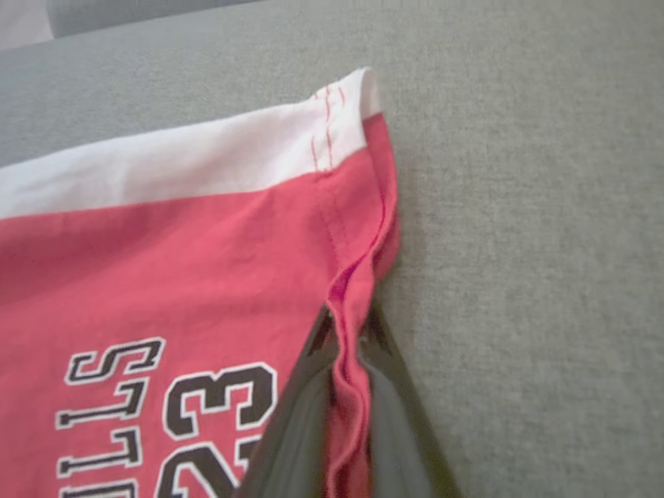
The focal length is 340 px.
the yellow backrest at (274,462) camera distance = Can't see any yellow backrest.
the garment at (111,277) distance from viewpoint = 0.113 m.
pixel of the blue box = Not visible.
